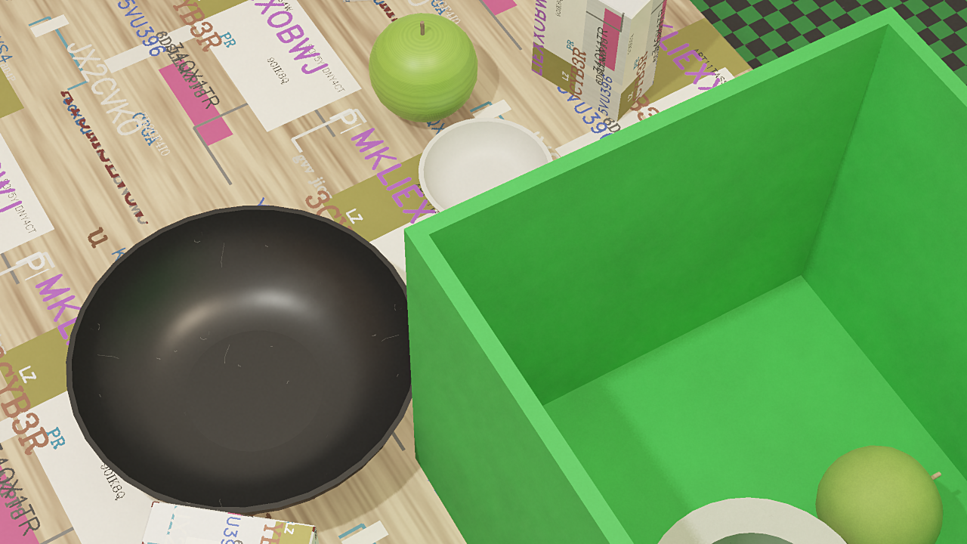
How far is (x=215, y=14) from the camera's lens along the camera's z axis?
1.008m

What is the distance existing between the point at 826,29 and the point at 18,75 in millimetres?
1325

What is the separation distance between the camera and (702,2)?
6.800 feet

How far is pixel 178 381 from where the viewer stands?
0.854 meters

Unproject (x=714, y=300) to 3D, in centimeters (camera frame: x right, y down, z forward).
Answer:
(12.9, 1.6, 86.3)

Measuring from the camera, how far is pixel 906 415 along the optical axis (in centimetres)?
85.1

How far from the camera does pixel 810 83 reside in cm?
72.4

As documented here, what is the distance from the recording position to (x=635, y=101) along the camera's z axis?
97.1cm

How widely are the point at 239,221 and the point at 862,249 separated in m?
0.345

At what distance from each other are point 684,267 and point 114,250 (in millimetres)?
338

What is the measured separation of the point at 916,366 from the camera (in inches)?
32.54

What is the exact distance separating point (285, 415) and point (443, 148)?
196 millimetres

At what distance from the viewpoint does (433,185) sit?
36.29 inches

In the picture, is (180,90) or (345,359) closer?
(345,359)

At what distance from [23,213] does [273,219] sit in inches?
6.47

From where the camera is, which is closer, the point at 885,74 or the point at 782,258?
the point at 885,74

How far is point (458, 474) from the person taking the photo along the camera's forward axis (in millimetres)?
758

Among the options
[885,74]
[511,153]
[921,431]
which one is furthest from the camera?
[511,153]

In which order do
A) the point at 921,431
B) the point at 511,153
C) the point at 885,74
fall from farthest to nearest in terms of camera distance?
the point at 511,153, the point at 921,431, the point at 885,74

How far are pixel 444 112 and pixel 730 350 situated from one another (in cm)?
22.6

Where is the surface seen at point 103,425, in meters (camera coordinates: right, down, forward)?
(-0.201, 0.081, 0.812)

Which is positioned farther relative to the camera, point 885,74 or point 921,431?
point 921,431

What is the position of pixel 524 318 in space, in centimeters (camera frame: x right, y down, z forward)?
(2.0, 2.3, 75.7)
